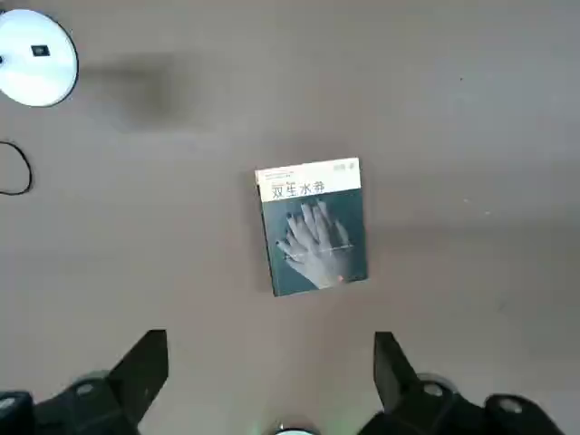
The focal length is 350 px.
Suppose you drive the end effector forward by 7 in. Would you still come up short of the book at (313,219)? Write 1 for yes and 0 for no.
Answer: 1
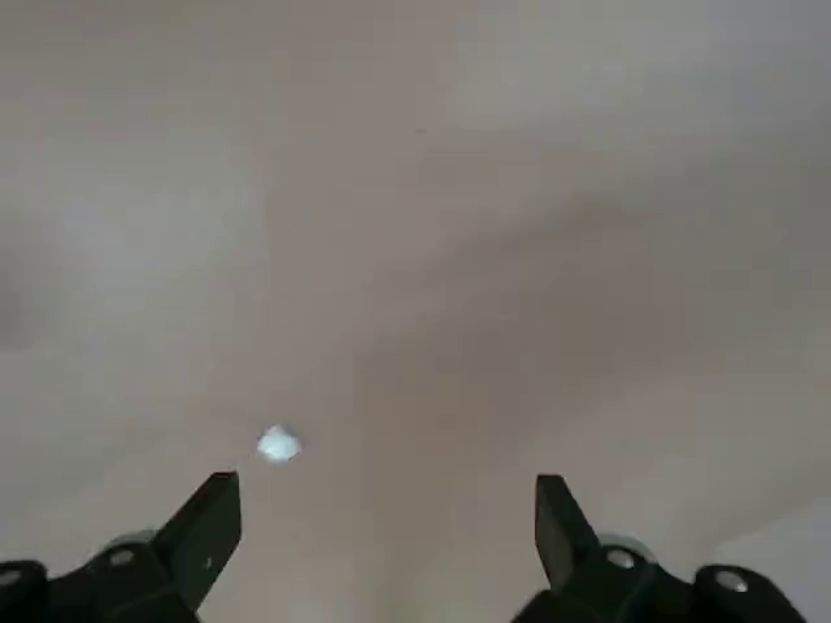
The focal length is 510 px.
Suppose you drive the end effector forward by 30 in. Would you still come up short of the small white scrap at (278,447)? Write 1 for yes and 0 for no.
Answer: 0
